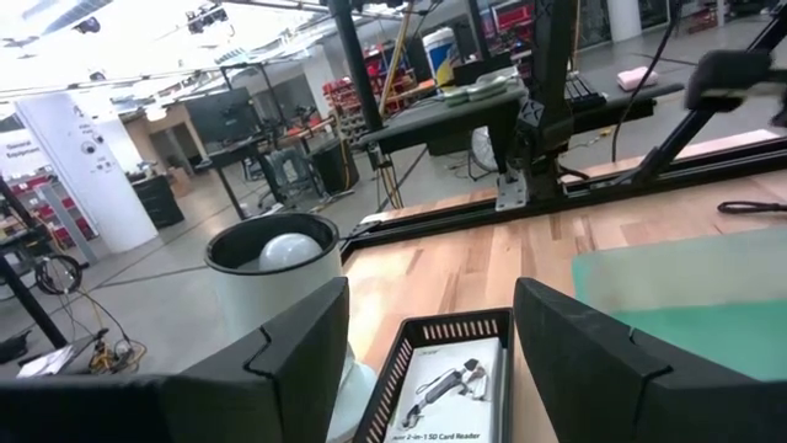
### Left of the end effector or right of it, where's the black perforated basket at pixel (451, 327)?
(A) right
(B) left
A

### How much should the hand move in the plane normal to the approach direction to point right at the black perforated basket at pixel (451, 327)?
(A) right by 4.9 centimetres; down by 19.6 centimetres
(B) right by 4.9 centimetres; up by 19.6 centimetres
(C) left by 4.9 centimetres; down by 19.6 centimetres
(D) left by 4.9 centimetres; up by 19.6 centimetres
A

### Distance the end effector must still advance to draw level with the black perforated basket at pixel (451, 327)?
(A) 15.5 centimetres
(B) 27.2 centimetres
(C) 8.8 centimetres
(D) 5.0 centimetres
B

